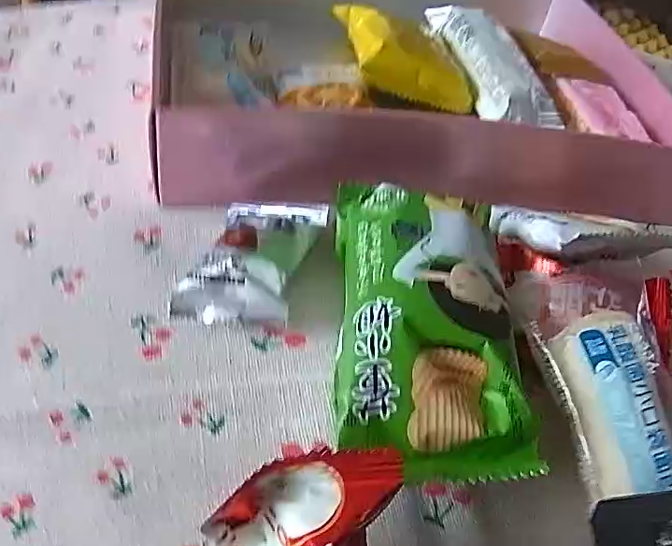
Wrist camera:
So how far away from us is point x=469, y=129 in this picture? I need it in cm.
26.1 centimeters
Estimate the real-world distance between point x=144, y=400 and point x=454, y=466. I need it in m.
0.095 meters
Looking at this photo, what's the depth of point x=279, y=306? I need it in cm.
21.9 centimeters
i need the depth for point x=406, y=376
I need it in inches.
6.9 inches
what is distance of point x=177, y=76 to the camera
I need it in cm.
29.1 centimeters
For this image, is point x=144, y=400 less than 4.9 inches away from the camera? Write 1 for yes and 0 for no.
0
